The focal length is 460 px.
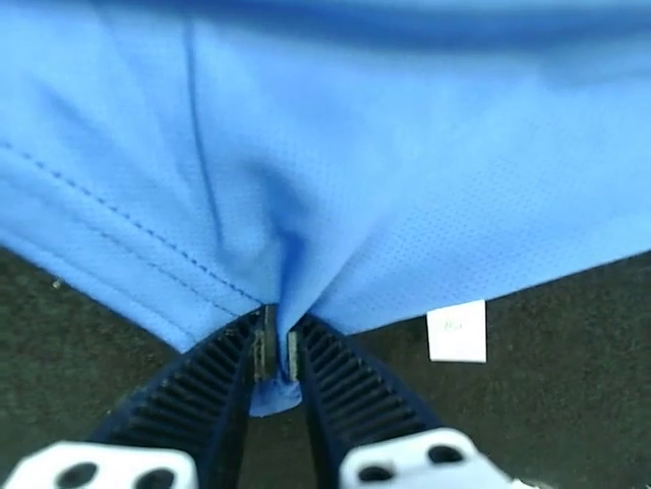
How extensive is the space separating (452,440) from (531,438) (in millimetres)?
119

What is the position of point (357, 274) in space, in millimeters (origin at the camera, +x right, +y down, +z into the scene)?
(12, 11, 131)

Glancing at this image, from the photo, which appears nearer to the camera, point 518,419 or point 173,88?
point 173,88

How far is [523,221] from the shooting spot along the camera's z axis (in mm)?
131

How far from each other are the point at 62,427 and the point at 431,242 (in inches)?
5.39

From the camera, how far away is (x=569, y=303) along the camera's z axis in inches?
5.62

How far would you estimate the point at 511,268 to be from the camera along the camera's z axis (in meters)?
0.132

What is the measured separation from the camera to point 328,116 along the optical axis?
119 millimetres

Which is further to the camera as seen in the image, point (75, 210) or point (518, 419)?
point (518, 419)

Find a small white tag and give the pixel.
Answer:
(457, 330)

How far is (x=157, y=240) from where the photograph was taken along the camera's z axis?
0.123 m

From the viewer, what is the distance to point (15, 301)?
133mm

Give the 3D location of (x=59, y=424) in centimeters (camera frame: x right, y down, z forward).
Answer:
(-8.6, 6.3, 15.7)

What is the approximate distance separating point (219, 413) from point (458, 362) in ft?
0.301

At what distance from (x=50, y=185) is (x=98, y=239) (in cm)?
1.7

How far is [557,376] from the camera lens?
0.158m

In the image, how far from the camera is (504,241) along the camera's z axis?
131mm

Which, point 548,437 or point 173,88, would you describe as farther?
point 548,437
